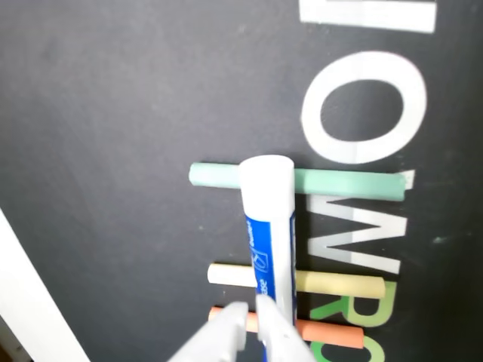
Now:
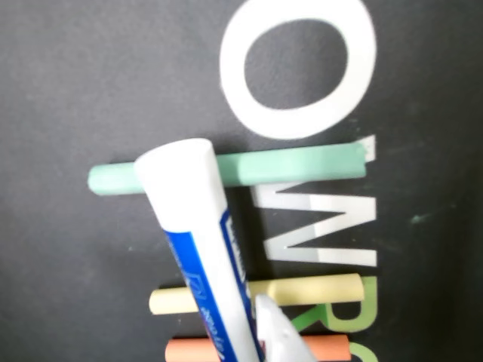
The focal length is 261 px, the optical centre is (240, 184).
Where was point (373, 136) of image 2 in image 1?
[413, 171]
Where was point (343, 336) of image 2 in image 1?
[359, 329]
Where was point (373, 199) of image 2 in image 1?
[405, 219]
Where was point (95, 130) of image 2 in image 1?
[197, 137]
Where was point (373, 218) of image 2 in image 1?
[403, 234]
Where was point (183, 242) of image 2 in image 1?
[261, 228]
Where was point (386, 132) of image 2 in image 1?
[425, 169]
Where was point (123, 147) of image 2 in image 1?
[215, 151]
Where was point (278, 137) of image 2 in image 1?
[337, 161]
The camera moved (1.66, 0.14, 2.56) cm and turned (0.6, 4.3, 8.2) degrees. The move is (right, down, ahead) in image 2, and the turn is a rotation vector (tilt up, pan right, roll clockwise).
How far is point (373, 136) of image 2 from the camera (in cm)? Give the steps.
In image 1: (413, 171)
Lens distortion: small
Without the rotation = (413, 171) rotated by (-0.6, -4.3, -8.2) degrees = (383, 152)
Parallax in y = 152 − 136 = 16 px
Pixels from centre = 152 − 184 = -32 px
Depth = (focal length × move down − pixels from centre × move ahead) / parallax = (261 × 0.14 − (-32) × 2.56) / 16 = (36.54 − (-81.92)) / 16 = 118.46 / 16 = 7.4 cm
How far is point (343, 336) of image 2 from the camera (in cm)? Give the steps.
In image 1: (359, 329)
Lens distortion: small
Without the rotation = (359, 329) rotated by (-0.6, -4.3, -8.2) degrees = (356, 311)
Parallax in y = 311 − 336 = -25 px
Pixels from centre = 311 − 184 = 127 px
Depth = (focal length × move down − pixels from centre × move ahead) / parallax = (261 × 0.14 − 127 × 2.56) / (-25) = (36.54 − 325.12) / (-25) = -288.58 / (-25) = 11.5 cm
